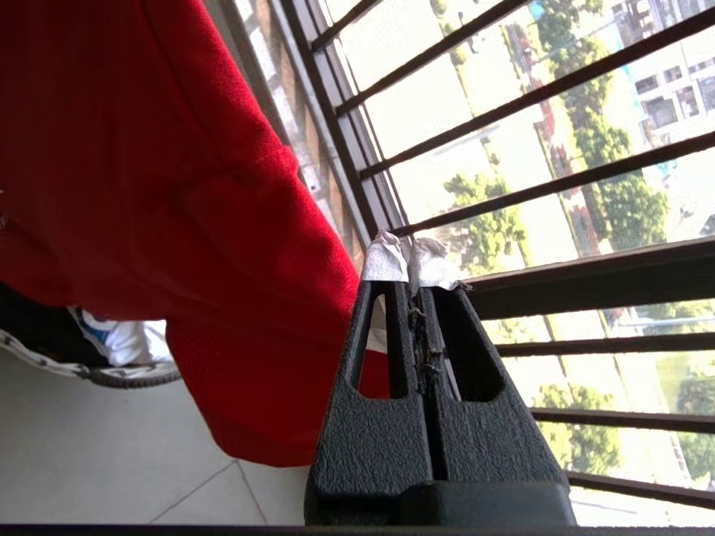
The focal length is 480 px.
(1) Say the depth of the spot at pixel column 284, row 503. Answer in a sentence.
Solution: It's about 1011 mm away.
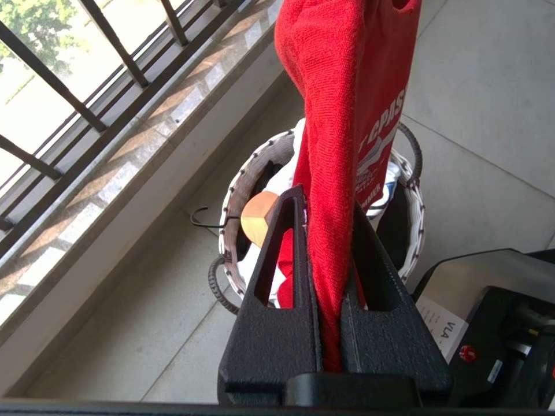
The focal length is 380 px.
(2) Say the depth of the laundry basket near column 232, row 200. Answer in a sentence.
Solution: It's about 728 mm away.
